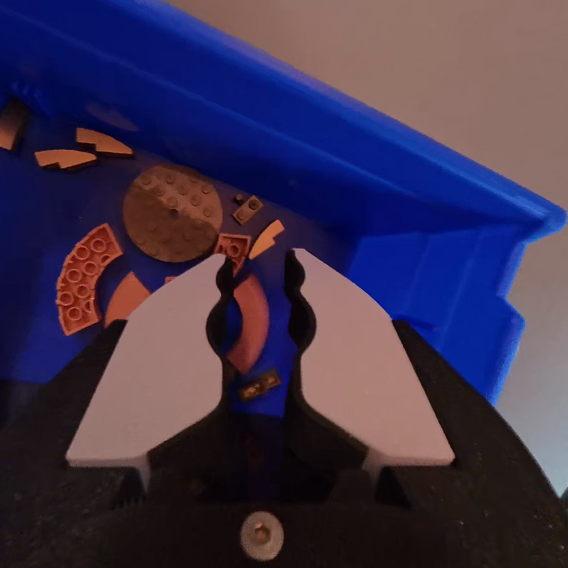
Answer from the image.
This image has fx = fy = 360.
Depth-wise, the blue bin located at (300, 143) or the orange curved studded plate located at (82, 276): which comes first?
the blue bin

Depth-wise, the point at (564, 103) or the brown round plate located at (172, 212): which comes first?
the brown round plate located at (172, 212)

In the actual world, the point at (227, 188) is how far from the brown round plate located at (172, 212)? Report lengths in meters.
about 0.031 m

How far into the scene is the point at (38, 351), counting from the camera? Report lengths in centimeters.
about 17.1 cm

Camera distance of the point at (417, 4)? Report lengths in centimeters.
about 20.1 cm

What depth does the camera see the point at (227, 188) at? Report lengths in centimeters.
about 18.5 cm

